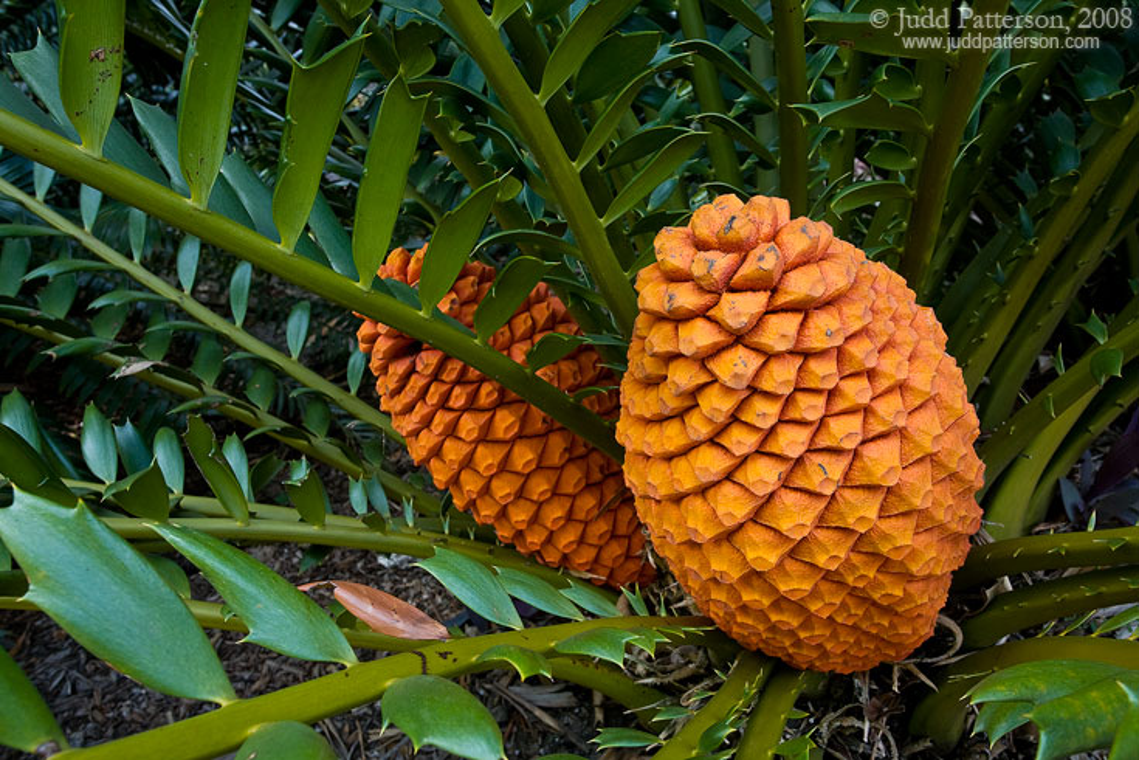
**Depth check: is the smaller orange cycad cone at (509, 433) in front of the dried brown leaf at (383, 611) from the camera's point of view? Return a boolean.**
False

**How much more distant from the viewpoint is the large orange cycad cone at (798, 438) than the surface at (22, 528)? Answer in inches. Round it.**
9 inches

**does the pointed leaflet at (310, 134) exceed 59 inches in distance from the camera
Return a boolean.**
False

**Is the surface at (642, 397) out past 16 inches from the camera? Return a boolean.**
True

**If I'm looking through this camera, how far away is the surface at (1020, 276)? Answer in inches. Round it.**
45 inches

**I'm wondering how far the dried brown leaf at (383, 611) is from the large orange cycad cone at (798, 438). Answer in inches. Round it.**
13 inches

